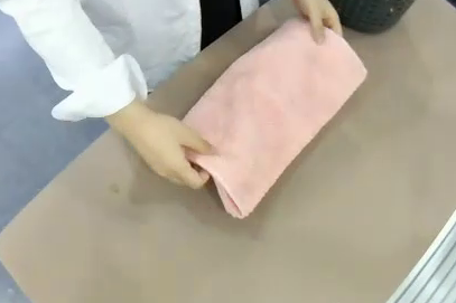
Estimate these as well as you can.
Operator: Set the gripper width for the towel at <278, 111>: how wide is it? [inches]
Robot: 7.7 in.
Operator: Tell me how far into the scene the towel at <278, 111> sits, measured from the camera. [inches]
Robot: 26.8 in.
